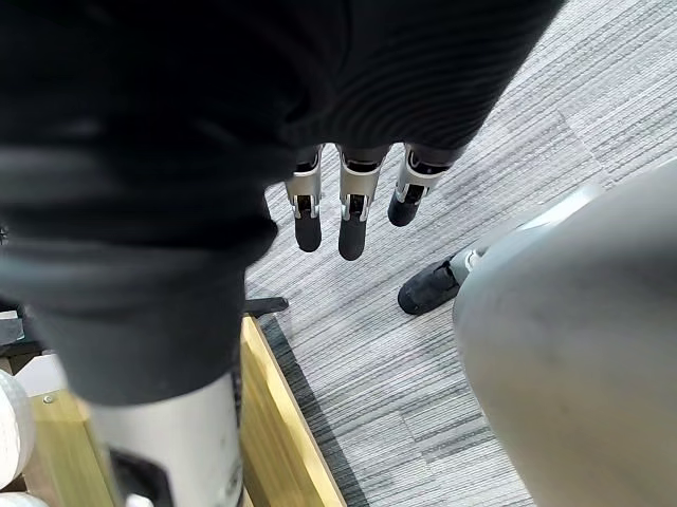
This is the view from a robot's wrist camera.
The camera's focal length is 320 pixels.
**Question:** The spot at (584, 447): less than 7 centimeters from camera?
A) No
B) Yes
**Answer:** A

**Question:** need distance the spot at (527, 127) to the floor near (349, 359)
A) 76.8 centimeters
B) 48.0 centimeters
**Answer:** B

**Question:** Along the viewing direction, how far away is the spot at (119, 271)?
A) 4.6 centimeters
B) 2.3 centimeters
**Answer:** A

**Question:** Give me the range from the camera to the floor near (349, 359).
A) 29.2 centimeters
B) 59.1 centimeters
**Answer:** B

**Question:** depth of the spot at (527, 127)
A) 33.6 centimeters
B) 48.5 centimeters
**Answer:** B

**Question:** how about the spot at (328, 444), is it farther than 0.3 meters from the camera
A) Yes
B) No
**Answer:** A

